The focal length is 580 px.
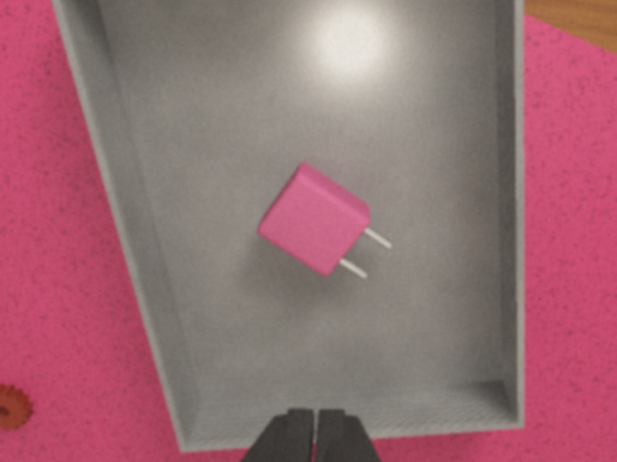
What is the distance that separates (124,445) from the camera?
34.0cm

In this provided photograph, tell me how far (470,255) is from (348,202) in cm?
6.9

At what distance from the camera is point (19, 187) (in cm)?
28.2

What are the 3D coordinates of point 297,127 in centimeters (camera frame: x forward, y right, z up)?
(25.6, -0.5, 4.6)

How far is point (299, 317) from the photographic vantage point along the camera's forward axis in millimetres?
294

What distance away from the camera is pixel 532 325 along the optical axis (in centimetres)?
28.8

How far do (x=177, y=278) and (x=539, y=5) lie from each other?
0.206 metres

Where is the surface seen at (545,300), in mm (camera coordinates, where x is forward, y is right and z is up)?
(282, 118, -35)

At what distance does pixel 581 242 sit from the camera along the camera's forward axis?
0.882 ft

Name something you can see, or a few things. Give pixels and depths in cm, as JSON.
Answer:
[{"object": "charger", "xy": [317, 221], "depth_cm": 24.8}, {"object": "gear", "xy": [5, 406], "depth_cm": 32.6}, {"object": "tray", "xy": [345, 98], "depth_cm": 24.9}]

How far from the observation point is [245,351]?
0.305m

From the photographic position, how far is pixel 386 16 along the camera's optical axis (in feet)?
0.770

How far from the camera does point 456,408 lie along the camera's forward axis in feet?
0.934
